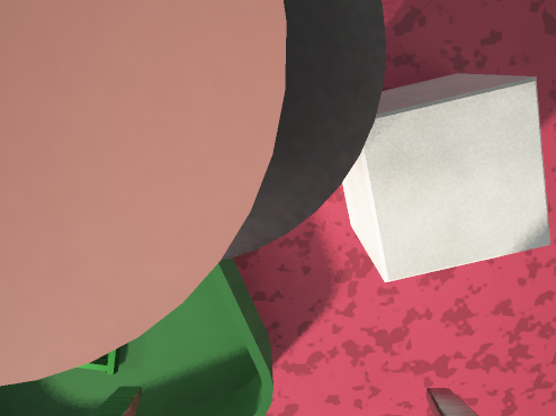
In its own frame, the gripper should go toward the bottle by 0.8 centimetres to the left and 10.1 centimetres up.
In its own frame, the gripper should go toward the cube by 5.3 centimetres to the right and 6.7 centimetres up.
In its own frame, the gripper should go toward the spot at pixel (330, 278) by 2.3 centimetres to the right and 0.2 centimetres up.
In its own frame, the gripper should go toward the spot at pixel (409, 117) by 3.8 centimetres to the right and 8.6 centimetres up.
